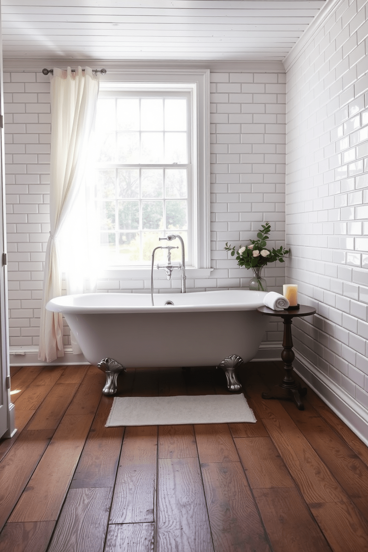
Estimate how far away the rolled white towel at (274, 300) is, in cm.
311.3
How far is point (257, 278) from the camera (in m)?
4.062
